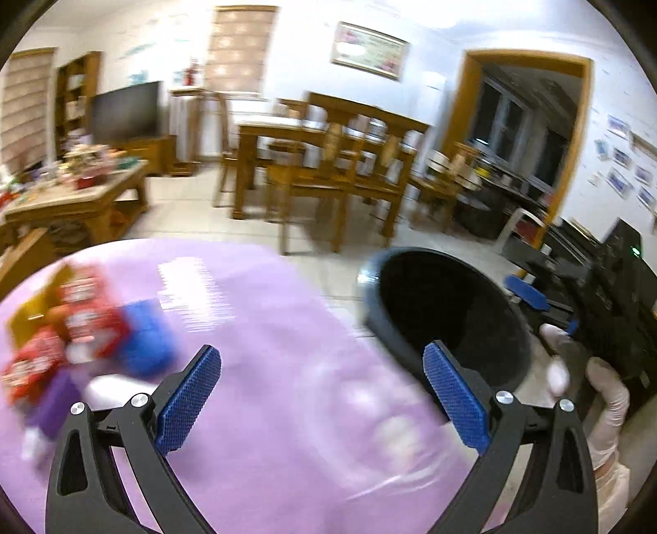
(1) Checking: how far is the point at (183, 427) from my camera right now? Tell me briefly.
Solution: Depth: 0.06m.
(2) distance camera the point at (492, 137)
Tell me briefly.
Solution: Somewhere near 3.66m.
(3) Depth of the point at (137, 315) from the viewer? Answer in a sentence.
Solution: The camera is 0.18m from the point at (137, 315).
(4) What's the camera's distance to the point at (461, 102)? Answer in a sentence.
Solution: The camera is 2.97m from the point at (461, 102).
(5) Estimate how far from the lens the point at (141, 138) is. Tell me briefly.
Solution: Close to 2.34m.
